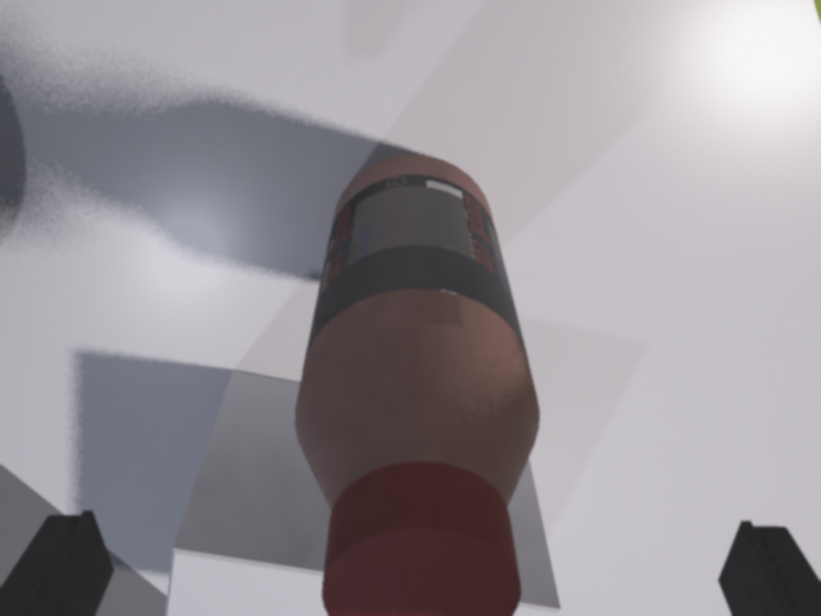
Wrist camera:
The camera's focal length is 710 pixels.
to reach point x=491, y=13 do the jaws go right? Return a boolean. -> True
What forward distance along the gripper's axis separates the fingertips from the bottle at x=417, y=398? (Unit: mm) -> Around 10mm to go.
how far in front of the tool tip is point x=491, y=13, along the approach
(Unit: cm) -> Around 11.1cm to go.
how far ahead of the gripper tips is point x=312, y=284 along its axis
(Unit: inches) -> Something like 4.3in.
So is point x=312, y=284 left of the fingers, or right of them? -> Hmm, left.
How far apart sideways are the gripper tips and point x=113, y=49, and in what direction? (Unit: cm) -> That's 7.9cm to the left.
